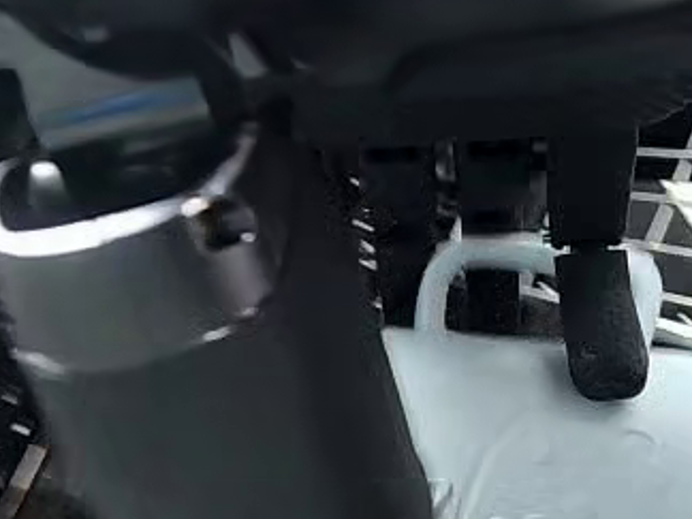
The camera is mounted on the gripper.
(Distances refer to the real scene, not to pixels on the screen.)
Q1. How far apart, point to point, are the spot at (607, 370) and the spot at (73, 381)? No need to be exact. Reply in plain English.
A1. In the real scene, the spot at (607, 370) and the spot at (73, 381) are separated by 9 centimeters, point to point.

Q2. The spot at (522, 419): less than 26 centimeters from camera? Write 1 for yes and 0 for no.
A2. 1

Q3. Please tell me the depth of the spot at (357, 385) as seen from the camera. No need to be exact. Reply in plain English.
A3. The spot at (357, 385) sits 8 centimeters from the camera.

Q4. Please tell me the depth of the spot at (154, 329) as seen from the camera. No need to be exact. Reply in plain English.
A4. Along the camera's viewing axis, the spot at (154, 329) is 6 centimeters out.

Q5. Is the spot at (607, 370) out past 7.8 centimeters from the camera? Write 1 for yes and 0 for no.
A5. 1

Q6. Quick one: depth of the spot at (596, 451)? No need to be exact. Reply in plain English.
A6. Along the camera's viewing axis, the spot at (596, 451) is 12 centimeters out.

